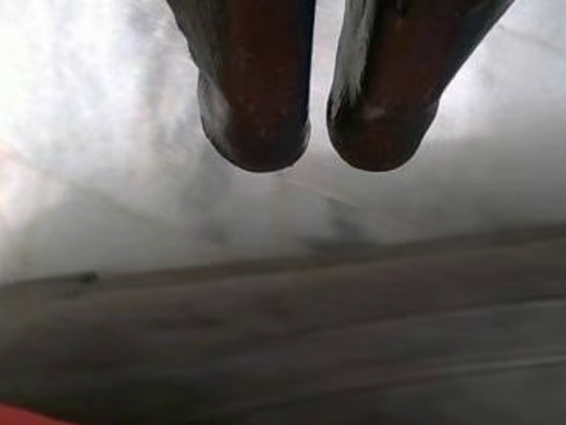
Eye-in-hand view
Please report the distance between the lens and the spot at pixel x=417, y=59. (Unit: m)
0.068 m
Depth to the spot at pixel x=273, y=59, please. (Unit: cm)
6.9 cm
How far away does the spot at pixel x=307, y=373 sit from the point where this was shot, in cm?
29.0 cm
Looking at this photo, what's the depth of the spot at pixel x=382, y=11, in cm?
6.4 cm
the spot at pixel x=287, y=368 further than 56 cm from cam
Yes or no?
no
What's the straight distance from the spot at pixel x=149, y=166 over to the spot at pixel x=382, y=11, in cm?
61.6 cm
